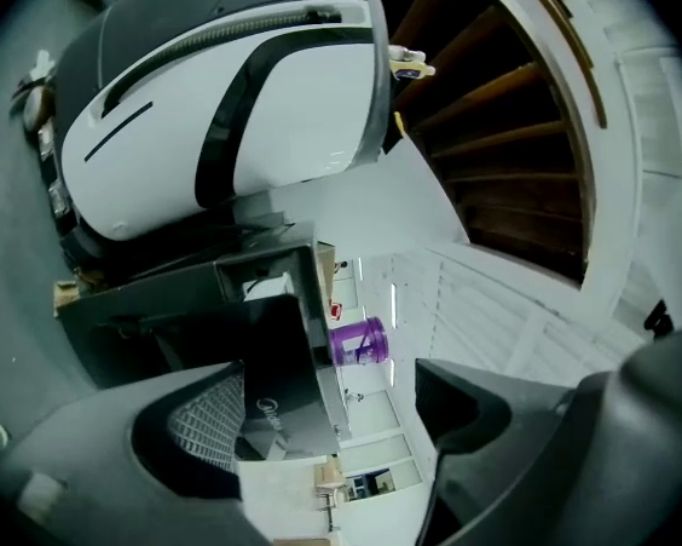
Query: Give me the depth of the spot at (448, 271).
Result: 256.4 centimetres
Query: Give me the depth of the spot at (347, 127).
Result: 31.1 centimetres
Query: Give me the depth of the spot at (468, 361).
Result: 224.7 centimetres
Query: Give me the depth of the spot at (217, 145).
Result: 24.9 centimetres
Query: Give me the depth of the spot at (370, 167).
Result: 150.2 centimetres
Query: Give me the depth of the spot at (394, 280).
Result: 467.1 centimetres
